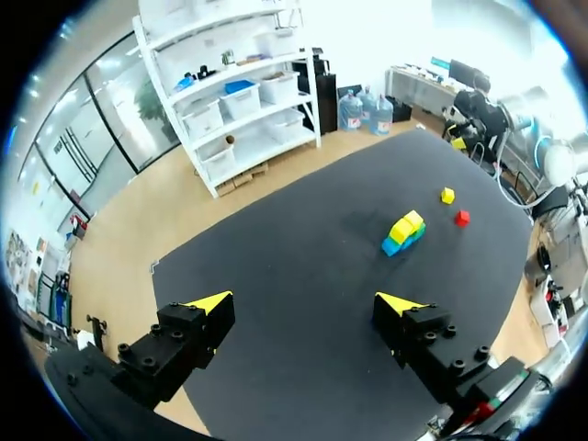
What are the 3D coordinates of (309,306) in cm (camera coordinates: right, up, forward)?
(1.2, -15.6, 34.6)

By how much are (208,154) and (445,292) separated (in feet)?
5.626

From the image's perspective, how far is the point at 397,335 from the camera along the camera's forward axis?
0.239 ft

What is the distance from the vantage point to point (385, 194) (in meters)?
0.482

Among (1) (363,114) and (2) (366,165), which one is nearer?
(2) (366,165)

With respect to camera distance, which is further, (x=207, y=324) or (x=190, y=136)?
(x=190, y=136)

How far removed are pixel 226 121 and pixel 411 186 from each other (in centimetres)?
138.0

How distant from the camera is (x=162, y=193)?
1831 millimetres

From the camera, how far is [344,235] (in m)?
0.427

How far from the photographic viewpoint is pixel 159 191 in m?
1.861

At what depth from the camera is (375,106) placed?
172.0cm

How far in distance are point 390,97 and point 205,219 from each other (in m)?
2.755

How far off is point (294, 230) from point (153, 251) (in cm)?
166.2

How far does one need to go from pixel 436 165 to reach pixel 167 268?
90.0 cm

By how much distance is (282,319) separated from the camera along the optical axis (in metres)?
0.336

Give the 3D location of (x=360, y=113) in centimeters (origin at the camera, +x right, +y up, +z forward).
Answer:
(64.9, 124.9, 185.1)

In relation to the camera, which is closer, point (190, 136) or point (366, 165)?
point (366, 165)

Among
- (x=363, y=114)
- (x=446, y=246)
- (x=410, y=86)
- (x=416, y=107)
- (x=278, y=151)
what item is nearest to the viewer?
(x=446, y=246)

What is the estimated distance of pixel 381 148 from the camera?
60.2 cm

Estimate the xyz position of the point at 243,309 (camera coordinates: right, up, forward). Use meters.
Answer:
(-0.121, -0.171, 0.351)

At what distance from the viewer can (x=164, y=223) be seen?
5.099 feet

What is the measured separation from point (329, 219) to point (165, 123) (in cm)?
315.2

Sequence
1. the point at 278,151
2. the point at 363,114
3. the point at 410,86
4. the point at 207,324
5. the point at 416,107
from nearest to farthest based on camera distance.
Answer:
1. the point at 207,324
2. the point at 278,151
3. the point at 363,114
4. the point at 410,86
5. the point at 416,107
